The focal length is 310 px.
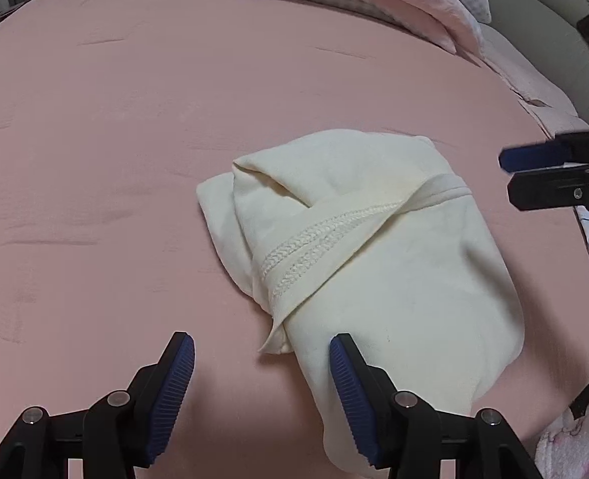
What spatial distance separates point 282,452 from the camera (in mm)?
154

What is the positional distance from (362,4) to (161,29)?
499 mm

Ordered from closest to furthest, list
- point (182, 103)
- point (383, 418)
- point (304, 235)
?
1. point (383, 418)
2. point (304, 235)
3. point (182, 103)

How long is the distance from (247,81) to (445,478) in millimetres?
432

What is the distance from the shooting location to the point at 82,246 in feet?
0.61

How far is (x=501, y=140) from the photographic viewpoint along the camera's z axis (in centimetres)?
43.9

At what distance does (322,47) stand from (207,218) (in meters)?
0.39

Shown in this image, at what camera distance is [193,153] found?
251mm

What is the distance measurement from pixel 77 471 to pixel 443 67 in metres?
0.82

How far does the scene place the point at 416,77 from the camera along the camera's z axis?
1.508 ft

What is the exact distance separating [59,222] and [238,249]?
150 mm

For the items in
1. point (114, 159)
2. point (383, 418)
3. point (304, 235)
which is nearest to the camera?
point (383, 418)

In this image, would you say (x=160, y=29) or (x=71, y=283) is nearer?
(x=71, y=283)

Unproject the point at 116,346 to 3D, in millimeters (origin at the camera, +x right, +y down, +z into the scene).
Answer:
(-111, 66, 162)

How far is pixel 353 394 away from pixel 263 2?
71.7cm

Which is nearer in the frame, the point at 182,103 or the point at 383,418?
the point at 383,418

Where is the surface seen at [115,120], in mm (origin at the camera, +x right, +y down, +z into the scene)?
(-176, -124, 255)

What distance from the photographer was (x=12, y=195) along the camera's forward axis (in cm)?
18.9

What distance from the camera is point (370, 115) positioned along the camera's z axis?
344 mm

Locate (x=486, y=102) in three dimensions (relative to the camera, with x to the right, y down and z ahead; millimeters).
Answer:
(420, -296, 520)

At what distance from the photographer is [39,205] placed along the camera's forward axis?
19.2cm

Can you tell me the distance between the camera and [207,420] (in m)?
0.15

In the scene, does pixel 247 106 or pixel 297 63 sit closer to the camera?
pixel 247 106
